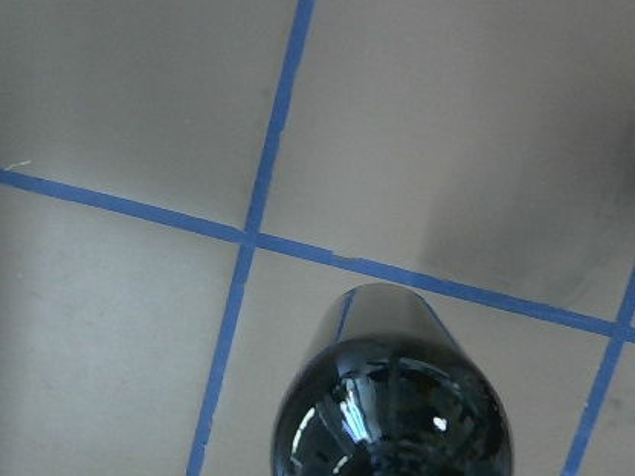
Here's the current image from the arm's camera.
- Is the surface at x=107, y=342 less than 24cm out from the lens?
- no
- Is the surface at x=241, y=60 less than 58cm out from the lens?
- yes
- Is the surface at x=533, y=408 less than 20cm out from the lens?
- no
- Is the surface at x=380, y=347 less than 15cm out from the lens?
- no
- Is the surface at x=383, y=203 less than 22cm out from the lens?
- no
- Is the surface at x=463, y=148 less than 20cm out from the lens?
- no
